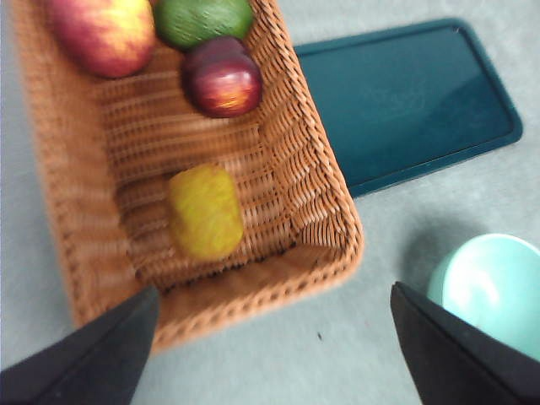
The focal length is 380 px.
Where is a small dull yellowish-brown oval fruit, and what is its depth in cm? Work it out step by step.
Location: (207, 225)
Edges: (196, 166), (212, 260)
Apparent size = √((212 - 196)² + (260 - 166)²) = 95 px
Actual size ≈ 6.8 cm
Depth = focal length · actual size / apparent size = 380 · 6.8 / 95 = 27.2 cm
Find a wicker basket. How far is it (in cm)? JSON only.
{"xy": [111, 138], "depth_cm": 31.2}
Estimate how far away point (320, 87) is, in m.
0.381
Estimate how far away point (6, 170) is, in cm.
29.7
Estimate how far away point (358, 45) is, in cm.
40.7
